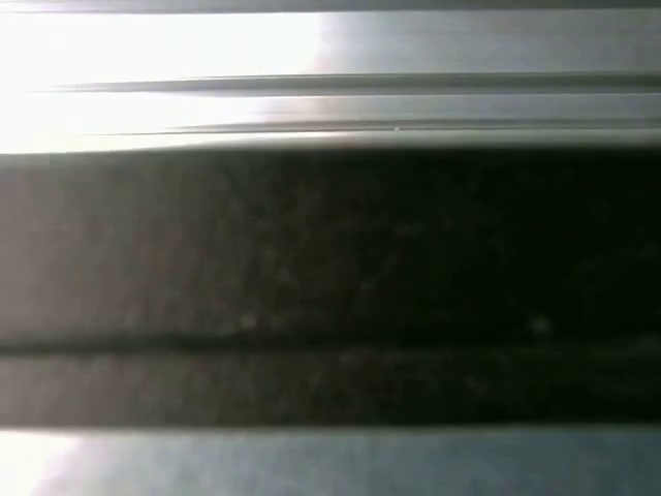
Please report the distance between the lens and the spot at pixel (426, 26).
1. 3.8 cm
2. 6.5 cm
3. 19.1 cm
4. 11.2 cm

3. 19.1 cm

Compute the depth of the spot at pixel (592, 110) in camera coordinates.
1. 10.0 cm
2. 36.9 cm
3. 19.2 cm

3. 19.2 cm

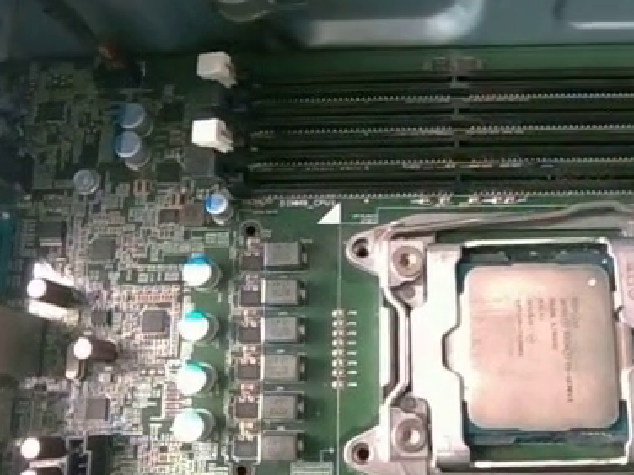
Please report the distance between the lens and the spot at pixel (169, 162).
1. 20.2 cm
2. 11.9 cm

1. 20.2 cm

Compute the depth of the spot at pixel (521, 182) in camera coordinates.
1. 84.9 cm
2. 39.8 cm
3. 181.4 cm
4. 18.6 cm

4. 18.6 cm

